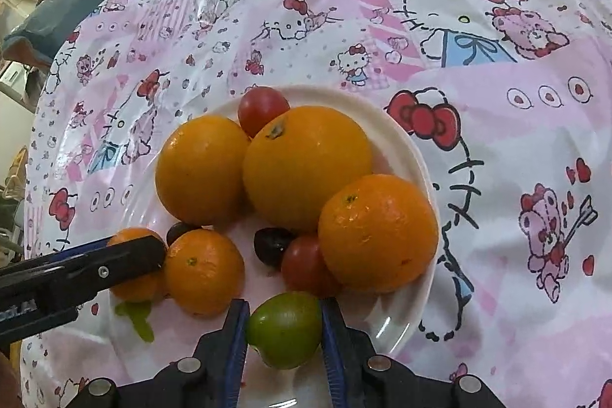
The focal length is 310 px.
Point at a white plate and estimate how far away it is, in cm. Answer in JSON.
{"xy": [275, 402], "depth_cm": 11.2}
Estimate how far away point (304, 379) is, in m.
0.114
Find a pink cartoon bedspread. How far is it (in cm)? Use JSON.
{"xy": [492, 61], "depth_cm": 12.7}
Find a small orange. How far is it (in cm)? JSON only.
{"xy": [379, 226], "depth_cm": 9.2}
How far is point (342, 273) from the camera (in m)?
0.104
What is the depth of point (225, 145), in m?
0.144
